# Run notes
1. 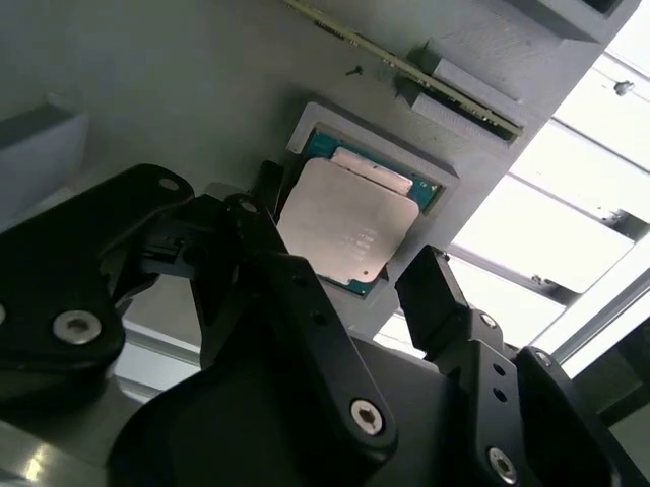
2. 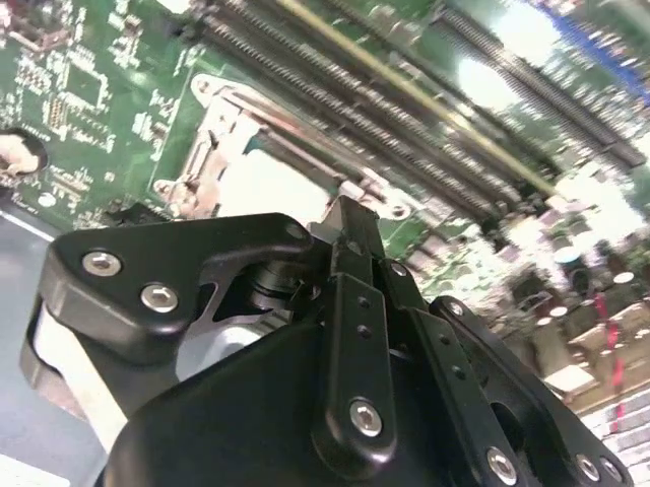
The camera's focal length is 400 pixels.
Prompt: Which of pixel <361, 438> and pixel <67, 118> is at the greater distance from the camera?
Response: pixel <67, 118>

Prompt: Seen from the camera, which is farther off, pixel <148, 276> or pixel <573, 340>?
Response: pixel <573, 340>

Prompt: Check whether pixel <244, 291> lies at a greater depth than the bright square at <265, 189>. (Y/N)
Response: N

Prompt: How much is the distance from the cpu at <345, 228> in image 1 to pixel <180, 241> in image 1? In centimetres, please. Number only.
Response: 6.1

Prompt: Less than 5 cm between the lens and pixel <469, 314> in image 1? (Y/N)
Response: N

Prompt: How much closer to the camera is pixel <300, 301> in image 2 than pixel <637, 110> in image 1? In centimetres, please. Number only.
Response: 2.3

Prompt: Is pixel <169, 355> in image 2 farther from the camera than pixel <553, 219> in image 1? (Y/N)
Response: N

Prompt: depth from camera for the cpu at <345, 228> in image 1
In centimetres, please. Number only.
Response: 14.3

